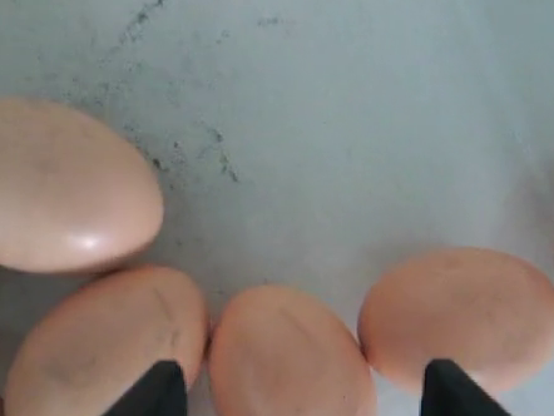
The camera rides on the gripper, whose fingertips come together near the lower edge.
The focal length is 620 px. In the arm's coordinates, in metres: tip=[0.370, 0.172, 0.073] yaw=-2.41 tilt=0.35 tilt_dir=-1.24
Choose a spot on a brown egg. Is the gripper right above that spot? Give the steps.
Brown egg: at (288, 405)
Going straight down, the gripper lands at: (285, 359)
Offset right in the picture ≈ 0.001 m
Offset up in the picture ≈ -0.012 m
Picture right, in the arm's axes = (cos(yaw), sin(yaw)) = (cos(-2.41), sin(-2.41)) = (-0.744, -0.668)
Picture up, in the arm's axes = (-sin(yaw), cos(yaw)) = (0.668, -0.744)
Move = offset right × picture right + offset up × picture up = 0.001 × (-0.744, -0.668) + (-0.012) × (0.668, -0.744) = (-0.009, 0.008) m
New position = tip + move = (0.370, 0.172) + (-0.009, 0.008) = (0.361, 0.180) m
Distance to move = √((-0.009)² + 0.008²) = 0.012 m
Lined up (within 0.02 m)? 0.012 < 0.02, so yes
